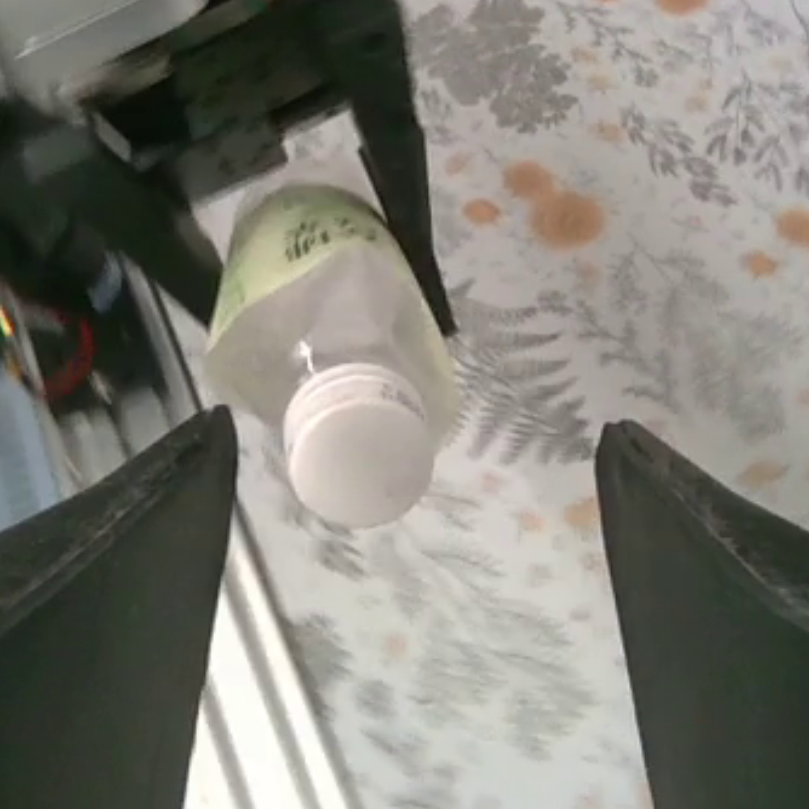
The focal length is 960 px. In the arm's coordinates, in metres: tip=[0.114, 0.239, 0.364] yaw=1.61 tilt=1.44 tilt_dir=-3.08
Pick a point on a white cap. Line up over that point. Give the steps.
White cap: at (354, 427)
Going straight down, the gripper lands at: (524, 763)
Gap right in the picture ≈ -0.017 m
Gap up in the picture ≈ 0.018 m
Picture right, in the arm's axes = (cos(yaw), sin(yaw)) = (cos(1.61), sin(1.61)) = (-0.039, 0.999)
Picture up, in the arm's axes = (-sin(yaw), cos(yaw)) = (-0.999, -0.039)
Move = gap right * picture right + gap up * picture up = -0.017 * (-0.039, 0.999) + 0.018 * (-0.999, -0.039) = (-0.017, -0.018) m
Goal = tip + move = (0.114, 0.239) + (-0.017, -0.018) = (0.097, 0.221) m
Distance to move = sqrt((-0.017)^2 + (-0.018)^2) = 0.025 m
Already lined up (within 0.02 m)? 0.025 >= 0.02, so no
